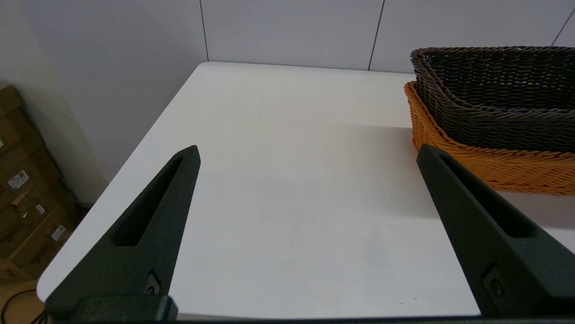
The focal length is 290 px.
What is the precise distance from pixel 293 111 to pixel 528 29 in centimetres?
60.6

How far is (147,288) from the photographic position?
0.239ft

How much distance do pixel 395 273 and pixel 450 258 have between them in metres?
0.072

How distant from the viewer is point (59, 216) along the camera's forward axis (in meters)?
1.092

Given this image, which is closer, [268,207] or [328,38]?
[268,207]

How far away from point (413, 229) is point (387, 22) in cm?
51.6

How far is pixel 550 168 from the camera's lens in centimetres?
34.9

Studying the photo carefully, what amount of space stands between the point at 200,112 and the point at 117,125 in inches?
19.27

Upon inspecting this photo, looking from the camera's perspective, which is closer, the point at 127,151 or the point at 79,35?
the point at 79,35

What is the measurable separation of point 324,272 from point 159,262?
24.6cm

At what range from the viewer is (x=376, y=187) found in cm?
40.5

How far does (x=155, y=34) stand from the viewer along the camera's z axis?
27.05 inches

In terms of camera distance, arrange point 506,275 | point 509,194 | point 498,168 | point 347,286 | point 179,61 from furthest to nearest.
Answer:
point 179,61 → point 509,194 → point 498,168 → point 347,286 → point 506,275

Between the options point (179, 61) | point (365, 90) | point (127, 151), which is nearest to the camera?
point (365, 90)

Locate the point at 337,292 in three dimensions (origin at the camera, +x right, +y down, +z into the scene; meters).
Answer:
(0.045, 0.125, 0.285)

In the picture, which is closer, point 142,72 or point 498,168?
point 498,168

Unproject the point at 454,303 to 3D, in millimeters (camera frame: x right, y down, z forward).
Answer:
(161, 136, 284)

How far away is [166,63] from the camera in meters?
0.733

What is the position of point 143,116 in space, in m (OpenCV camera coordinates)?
(-0.430, -0.144, 0.836)

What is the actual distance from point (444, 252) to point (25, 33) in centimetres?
107.9

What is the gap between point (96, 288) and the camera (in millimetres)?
63

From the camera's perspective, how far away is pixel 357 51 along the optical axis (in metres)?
0.704

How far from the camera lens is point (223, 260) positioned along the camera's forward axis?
0.305 m
